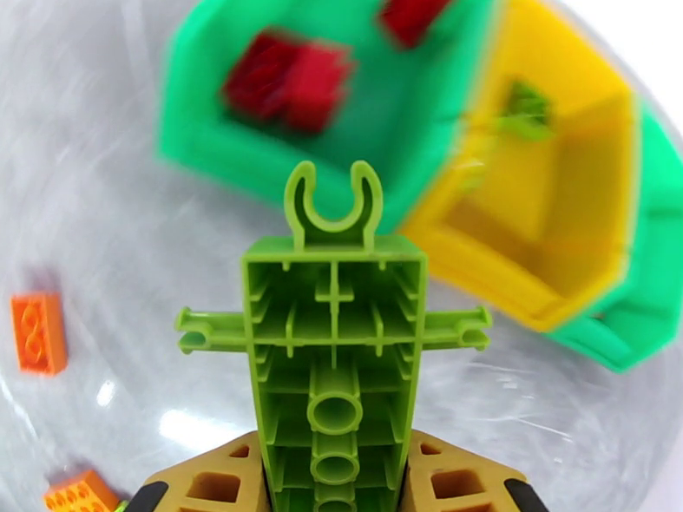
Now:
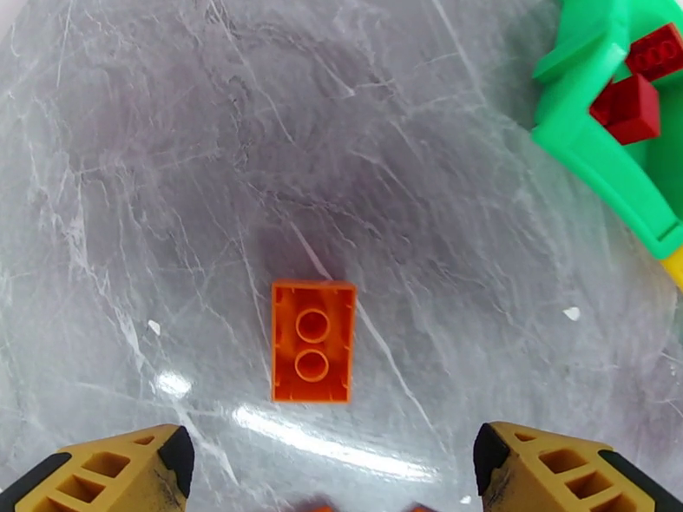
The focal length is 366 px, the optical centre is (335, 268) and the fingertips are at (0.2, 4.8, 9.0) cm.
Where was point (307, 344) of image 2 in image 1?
[29, 335]
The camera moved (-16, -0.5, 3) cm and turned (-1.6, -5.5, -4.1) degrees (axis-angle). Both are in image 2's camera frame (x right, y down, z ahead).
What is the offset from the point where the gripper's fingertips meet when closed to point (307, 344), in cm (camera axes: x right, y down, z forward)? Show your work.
Same point in image 1: (29, 335)
Lens distortion: too large to triangulate
Depth ≈ 13.9 cm
Right of the camera = (x - centre x) · depth / focal length = (307 - 335) · 13.9 / 366 = -1.1 cm
Down from the camera = (y - centre y) · depth / focal length = (344 - 268) · 13.9 / 366 = 2.9 cm
From the fingertips = (right, down, depth) - fingertips = (-1.1, 2.9, 13.9) - (0.2, 4.8, 9.0) = (-1.3, -1.9, 4.9) cm
Between the fingers? no
